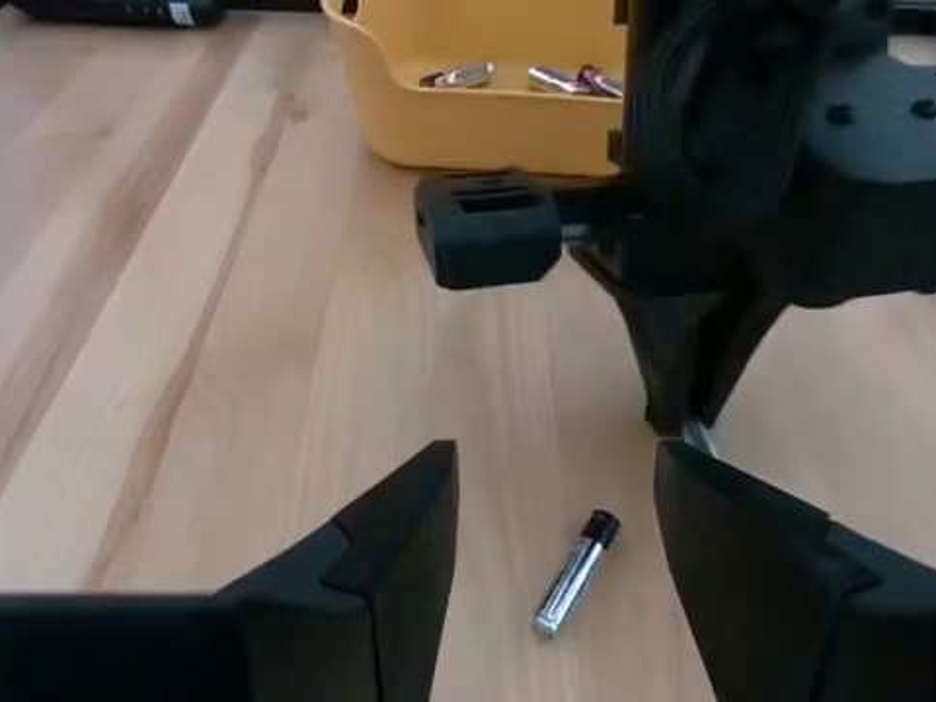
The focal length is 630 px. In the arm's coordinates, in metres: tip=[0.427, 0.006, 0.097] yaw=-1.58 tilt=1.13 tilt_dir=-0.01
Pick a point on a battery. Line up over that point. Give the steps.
Battery: at (599, 533)
Spot straight below the gripper: (531, 662)
Offset right in the picture ≈ 0.023 m
Offset up in the picture ≈ 0.038 m
Picture right, in the arm's axes = (cos(yaw), sin(yaw)) = (cos(-1.58), sin(-1.58)) = (-0.009, -1.000)
Picture up, in the arm's axes = (-sin(yaw), cos(yaw)) = (1.000, -0.009)
Move = offset right × picture right + offset up × picture up = 0.023 × (-0.009, -1.000) + 0.038 × (1.000, -0.009) = (0.038, -0.023) m
Target = tip + move = (0.427, 0.006) + (0.038, -0.023) = (0.465, -0.017) m
Length of the move = √(0.038² + (-0.023)²) = 0.044 m
Lined up before moving (within 0.02 m)? 0.044 ≥ 0.02, so no
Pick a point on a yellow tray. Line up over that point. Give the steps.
Yellow tray: at (500, 125)
Spot straight below the gripper: (531, 662)
Offset right in the picture ≈ -0.011 m
Offset up in the picture ≈ 0.229 m
Picture right, in the arm's axes = (cos(yaw), sin(yaw)) = (cos(-1.58), sin(-1.58)) = (-0.009, -1.000)
Picture up, in the arm's axes = (-sin(yaw), cos(yaw)) = (1.000, -0.009)
Move = offset right × picture right + offset up × picture up = -0.011 × (-0.009, -1.000) + 0.229 × (1.000, -0.009) = (0.229, 0.009) m
Target = tip + move = (0.427, 0.006) + (0.229, 0.009) = (0.656, 0.015) m
Length of the move = √(0.229² + 0.009²) = 0.229 m
Lined up before moving (within 0.02 m)? 0.229 ≥ 0.02, so no
